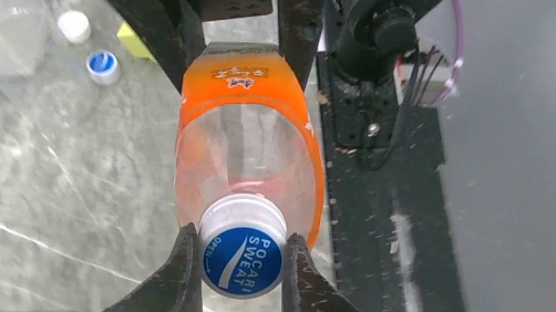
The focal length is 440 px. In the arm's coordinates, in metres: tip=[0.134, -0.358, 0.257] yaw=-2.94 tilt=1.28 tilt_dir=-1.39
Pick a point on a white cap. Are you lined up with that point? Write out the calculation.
White cap: pixel (242, 227)
Going straight down, the gripper lands at: (253, 242)
Error right in the image ~ -0.004 m
Error up in the image ~ 0.001 m
Image right, in the arm's axes = (cos(yaw), sin(yaw)) = (cos(-2.94), sin(-2.94)) = (-0.980, -0.200)
Image up, in the arm's axes = (-sin(yaw), cos(yaw)) = (0.200, -0.980)
Move = error right * image right + error up * image up = -0.004 * (-0.980, -0.200) + 0.001 * (0.200, -0.980) = (0.004, 0.000) m
Target = tip + move = (0.134, -0.358) + (0.004, 0.000) = (0.138, -0.358) m
Length of the move = sqrt(0.004**2 + 0.000**2) = 0.004 m
Lined up (within 0.02 m)? 0.004 < 0.02, so yes
